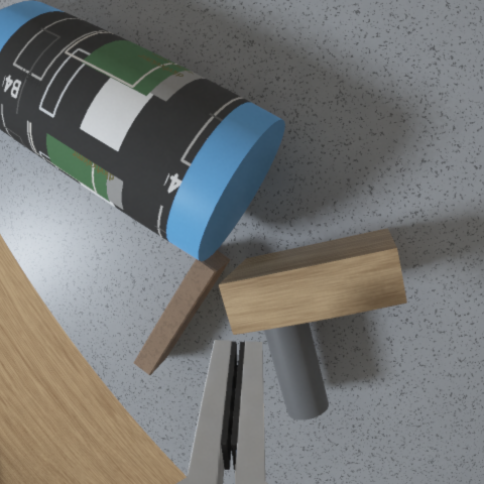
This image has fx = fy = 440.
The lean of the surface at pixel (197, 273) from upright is 90°.
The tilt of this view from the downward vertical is 18°.
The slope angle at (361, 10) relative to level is 0°.
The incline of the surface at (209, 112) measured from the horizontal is 44°.
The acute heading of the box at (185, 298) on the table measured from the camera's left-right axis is 57°.
